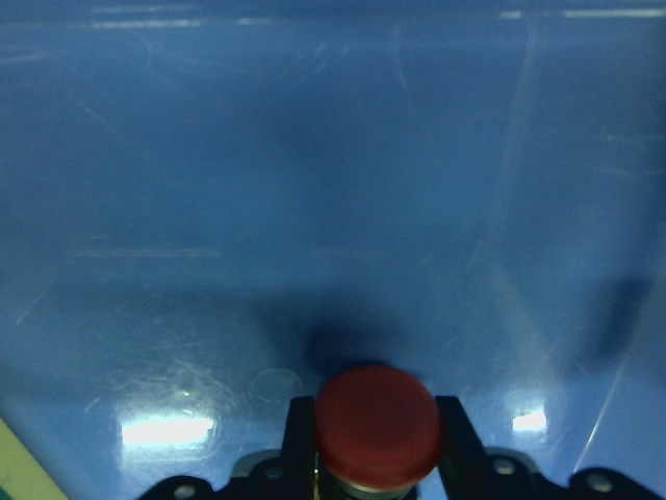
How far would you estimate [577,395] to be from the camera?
0.17 m

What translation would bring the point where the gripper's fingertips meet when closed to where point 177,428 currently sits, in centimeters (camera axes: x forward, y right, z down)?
(0.6, -6.7, 0.4)

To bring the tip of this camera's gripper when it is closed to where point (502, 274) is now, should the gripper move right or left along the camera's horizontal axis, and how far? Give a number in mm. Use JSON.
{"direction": "right", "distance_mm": 35}

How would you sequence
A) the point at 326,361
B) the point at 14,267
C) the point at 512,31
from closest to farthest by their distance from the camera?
1. the point at 512,31
2. the point at 14,267
3. the point at 326,361

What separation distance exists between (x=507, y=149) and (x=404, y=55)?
0.03 meters

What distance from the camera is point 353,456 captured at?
0.398 ft

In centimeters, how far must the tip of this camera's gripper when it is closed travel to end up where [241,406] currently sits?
4.4

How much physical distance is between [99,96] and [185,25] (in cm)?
2.5

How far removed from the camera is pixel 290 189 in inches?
4.67

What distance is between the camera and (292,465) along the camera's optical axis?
0.12 metres

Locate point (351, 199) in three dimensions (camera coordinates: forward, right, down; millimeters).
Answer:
(121, 3, -12)

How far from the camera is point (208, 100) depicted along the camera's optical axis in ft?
0.35

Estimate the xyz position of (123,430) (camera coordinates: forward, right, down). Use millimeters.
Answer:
(166, -74, 63)

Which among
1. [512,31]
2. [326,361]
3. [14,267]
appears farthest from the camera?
[326,361]

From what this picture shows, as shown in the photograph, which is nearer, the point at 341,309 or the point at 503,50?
the point at 503,50

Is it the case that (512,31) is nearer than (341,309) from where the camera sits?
Yes

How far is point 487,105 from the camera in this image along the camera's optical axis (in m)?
0.11

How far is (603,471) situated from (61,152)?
0.14m

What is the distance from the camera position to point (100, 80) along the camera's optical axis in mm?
102

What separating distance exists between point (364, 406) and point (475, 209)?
2.38 inches

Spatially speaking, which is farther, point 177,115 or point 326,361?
point 326,361

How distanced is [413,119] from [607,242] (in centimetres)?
6.6

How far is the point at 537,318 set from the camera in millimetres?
146

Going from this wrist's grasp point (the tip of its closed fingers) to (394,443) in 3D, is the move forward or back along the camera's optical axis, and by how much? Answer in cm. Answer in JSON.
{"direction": "back", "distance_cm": 3.7}

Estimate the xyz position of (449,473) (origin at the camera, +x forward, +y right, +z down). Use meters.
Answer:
(0.130, 0.030, 0.060)

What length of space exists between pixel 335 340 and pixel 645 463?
0.462 ft

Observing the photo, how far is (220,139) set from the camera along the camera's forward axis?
111mm
